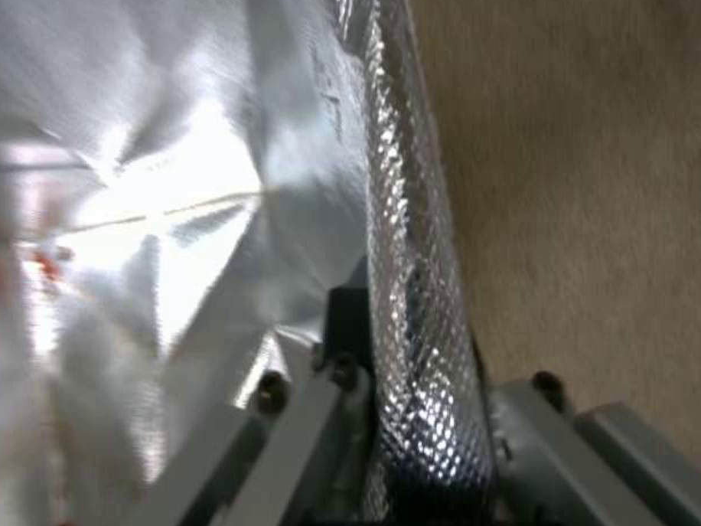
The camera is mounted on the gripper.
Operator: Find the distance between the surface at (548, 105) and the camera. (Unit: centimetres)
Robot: 42.8 cm
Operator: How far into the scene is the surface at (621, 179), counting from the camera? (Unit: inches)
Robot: 17.2 in
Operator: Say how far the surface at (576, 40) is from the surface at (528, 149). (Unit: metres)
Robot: 0.149 m
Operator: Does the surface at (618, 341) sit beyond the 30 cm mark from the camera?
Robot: Yes
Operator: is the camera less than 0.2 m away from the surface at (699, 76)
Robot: No
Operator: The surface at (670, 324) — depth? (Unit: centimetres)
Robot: 41.8 cm
